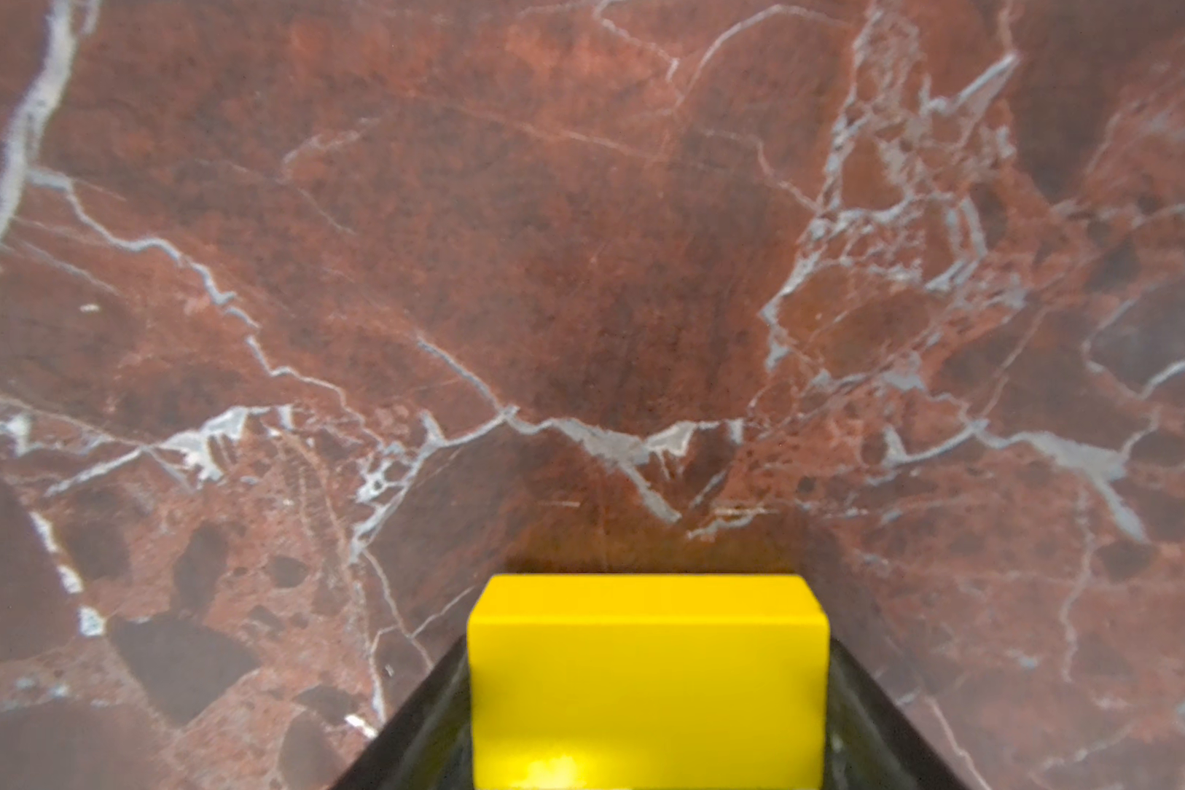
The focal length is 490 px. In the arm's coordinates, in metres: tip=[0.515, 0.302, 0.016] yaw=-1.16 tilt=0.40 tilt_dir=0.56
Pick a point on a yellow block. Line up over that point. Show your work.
Yellow block: pixel (647, 683)
Going straight down, the gripper lands at: (648, 653)
Error right in the image ≈ 0.001 m
Error up in the image ≈ 0.003 m
Image right, in the arm's axes = (cos(yaw), sin(yaw)) = (cos(-1.16), sin(-1.16)) = (0.399, -0.917)
Image up, in the arm's axes = (-sin(yaw), cos(yaw)) = (0.917, 0.399)
Move = error right × image right + error up × image up = 0.001 × (0.399, -0.917) + 0.003 × (0.917, 0.399) = (0.003, 0.000) m
Target = tip + move = (0.515, 0.302) + (0.003, 0.000) = (0.518, 0.302) m
Length of the move = √(0.003² + 0.000²) = 0.003 m
Already lined up (within 0.02 m)? 0.003 < 0.02, so yes
